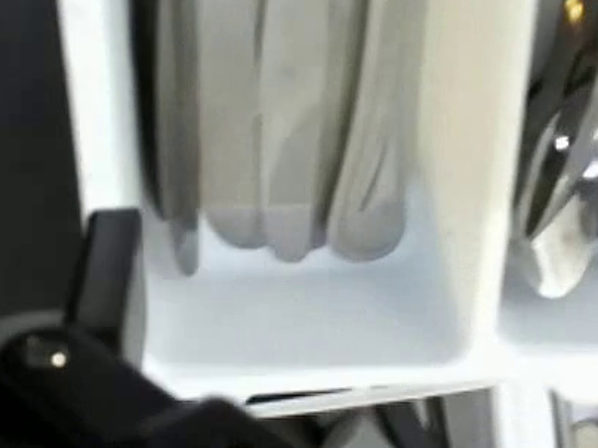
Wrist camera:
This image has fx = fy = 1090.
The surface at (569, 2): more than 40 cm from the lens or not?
no
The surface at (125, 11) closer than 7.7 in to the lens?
no
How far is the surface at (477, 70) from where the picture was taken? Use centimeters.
25.2 cm
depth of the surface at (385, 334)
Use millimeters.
292 mm
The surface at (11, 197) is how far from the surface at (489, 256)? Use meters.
0.127 m
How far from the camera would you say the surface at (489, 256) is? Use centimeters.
26.7 cm
